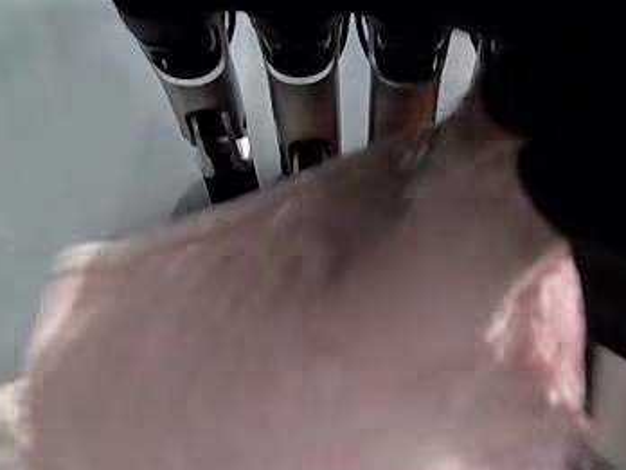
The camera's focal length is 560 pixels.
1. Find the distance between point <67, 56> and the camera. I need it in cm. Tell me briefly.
The estimated depth of point <67, 56> from the camera is 17.5 cm.
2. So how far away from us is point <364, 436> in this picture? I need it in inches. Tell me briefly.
Point <364, 436> appears at a camera distance of 6.6 in.
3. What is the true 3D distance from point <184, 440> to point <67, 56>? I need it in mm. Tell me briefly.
The distance from point <184, 440> to point <67, 56> is 118 mm.
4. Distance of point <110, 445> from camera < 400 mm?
yes
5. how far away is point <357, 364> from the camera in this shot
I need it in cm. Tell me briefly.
From the lens, point <357, 364> is about 16.1 cm away.
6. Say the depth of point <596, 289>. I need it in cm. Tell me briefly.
Point <596, 289> lies at roughly 7.7 cm from the camera.
